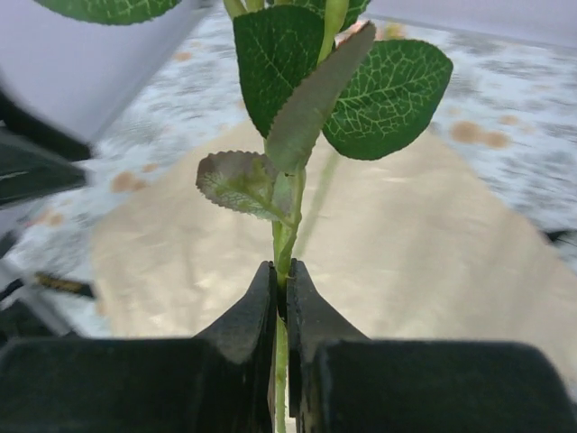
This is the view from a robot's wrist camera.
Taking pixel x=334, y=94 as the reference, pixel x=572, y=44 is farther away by 471 mm.
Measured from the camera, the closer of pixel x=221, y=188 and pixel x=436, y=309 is pixel x=221, y=188.
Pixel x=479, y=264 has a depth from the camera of 446 mm.
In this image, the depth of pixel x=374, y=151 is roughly 111 mm.
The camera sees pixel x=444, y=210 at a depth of 496 mm.
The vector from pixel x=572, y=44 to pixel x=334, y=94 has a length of 653 mm.
